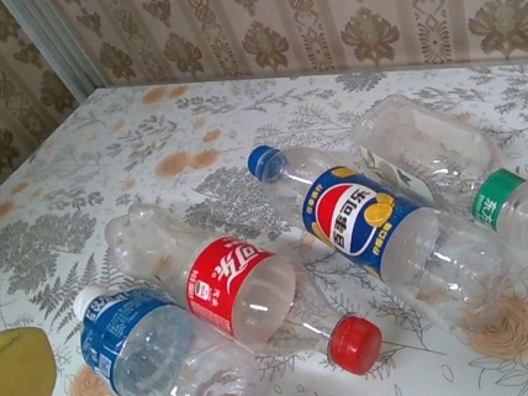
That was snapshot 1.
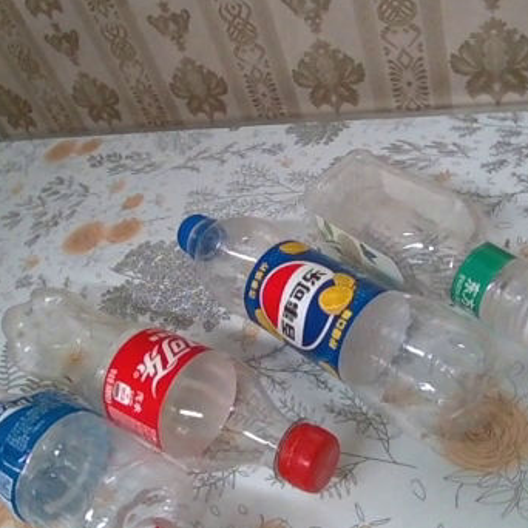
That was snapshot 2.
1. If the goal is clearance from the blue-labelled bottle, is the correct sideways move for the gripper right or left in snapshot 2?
Left.
